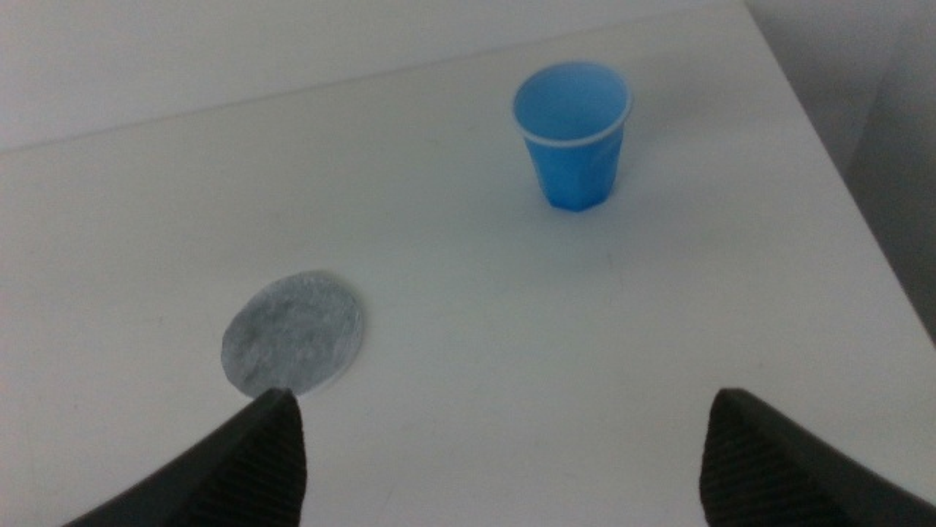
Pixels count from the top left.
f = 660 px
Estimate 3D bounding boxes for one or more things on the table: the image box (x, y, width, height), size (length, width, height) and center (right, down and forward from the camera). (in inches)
blue cup: [513, 61, 120, 150], [2.6, 2.6, 3.0], [2.7, -2.8, 16.4] in

